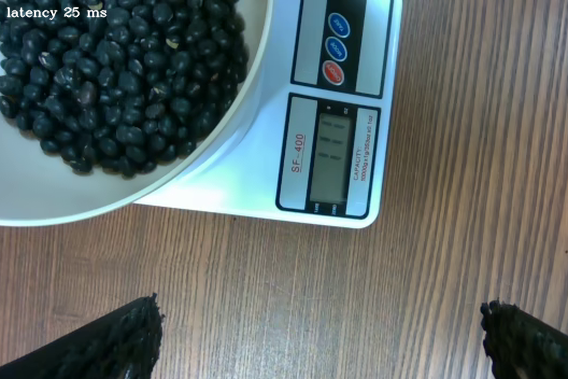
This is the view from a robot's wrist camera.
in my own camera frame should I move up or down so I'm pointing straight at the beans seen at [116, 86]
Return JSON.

{"result": "up"}

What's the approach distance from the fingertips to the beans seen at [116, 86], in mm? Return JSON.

{"result_mm": 100}

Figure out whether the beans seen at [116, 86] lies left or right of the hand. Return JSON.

{"result": "left"}

